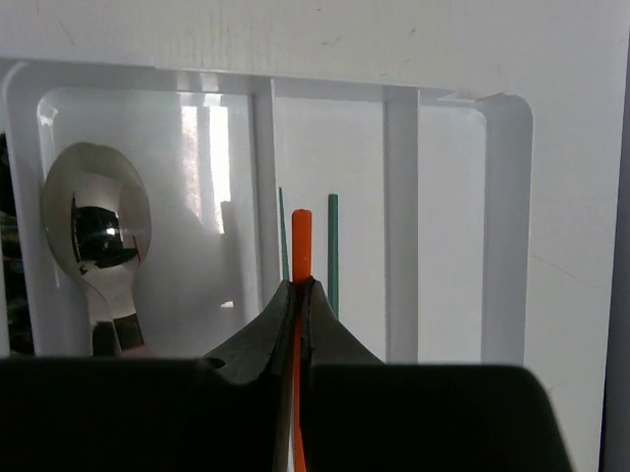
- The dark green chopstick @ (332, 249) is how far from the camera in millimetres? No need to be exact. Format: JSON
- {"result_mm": 235}
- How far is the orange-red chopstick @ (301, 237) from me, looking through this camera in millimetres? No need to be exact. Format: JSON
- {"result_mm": 136}
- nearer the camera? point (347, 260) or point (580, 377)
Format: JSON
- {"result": "point (347, 260)"}
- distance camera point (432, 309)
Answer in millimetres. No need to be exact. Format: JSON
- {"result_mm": 268}
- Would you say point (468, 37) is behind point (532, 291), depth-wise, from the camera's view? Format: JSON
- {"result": false}
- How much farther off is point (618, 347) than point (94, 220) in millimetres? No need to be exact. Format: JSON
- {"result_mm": 167}
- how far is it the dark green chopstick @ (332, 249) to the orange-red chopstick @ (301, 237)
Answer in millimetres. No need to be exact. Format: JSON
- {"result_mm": 101}
